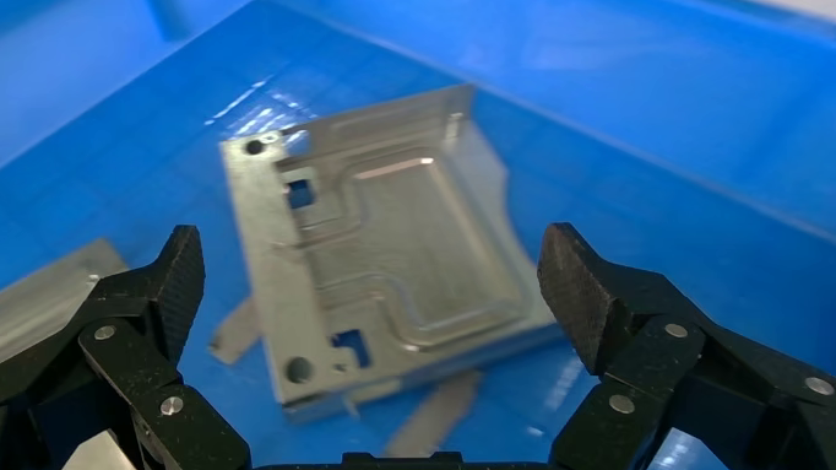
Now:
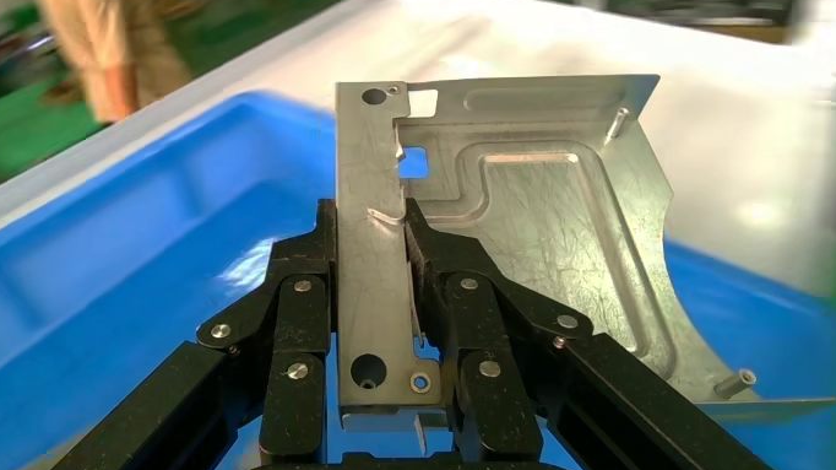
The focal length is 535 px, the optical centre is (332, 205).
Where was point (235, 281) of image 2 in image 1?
[242, 130]
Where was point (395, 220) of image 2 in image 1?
moved
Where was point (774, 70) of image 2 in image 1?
out of view
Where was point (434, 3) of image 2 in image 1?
out of view
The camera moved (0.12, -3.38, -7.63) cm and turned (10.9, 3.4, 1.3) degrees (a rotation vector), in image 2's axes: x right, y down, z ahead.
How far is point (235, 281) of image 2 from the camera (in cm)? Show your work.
Match in image 1: (242, 130)
Lens distortion: small
Corrected for the turn = (242, 130) rotated by (-10.9, -3.4, -1.3) degrees = (209, 234)
Parallax in y = 234 - 281 = -47 px
Pixels from centre = 234 - 205 = 29 px
Depth = (focal length · move down - pixels from centre · move ahead) / parallax = (535 · (-3.38) - 29 · (-7.63)) / (-47) = (-1808.3 - (-221.27)) / (-47) = -1587.03 / (-47) = 33.8 cm
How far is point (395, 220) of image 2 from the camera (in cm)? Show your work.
Match in image 1: it moved, so can't triangulate
Estimated depth ≈ 15.7 cm
